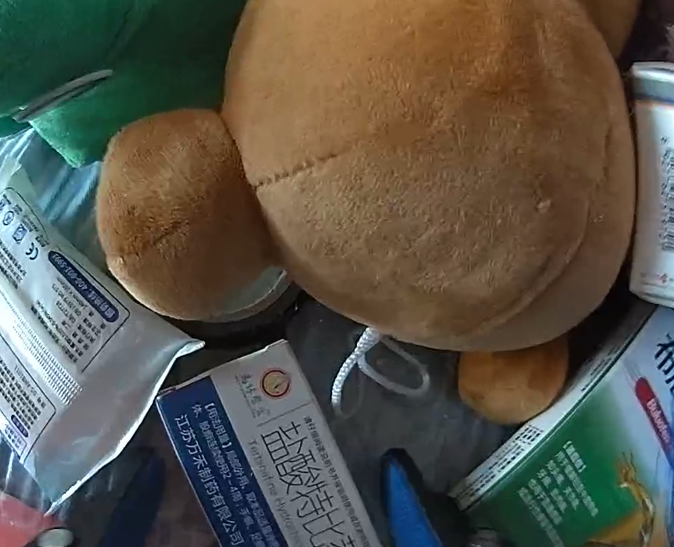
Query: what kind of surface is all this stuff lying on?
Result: A dark surface that looks shiny in places, like it has clear plastic over it.
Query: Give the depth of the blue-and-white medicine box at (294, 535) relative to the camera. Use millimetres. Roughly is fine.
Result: That's 91 millimeters.
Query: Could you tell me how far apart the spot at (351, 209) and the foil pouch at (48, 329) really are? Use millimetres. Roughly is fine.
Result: That's roughly 95 millimeters.
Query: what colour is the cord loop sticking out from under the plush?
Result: white
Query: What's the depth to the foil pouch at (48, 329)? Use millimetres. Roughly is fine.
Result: 102 millimeters, roughly.
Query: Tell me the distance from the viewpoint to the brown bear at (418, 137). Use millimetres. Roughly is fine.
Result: Approximately 64 millimeters.
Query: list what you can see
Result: A brown plush toy, part of a green plush, a silver pouch, a few printed boxes, a loop of cord and some dark blue and black items.
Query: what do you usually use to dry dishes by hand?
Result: a dish towel
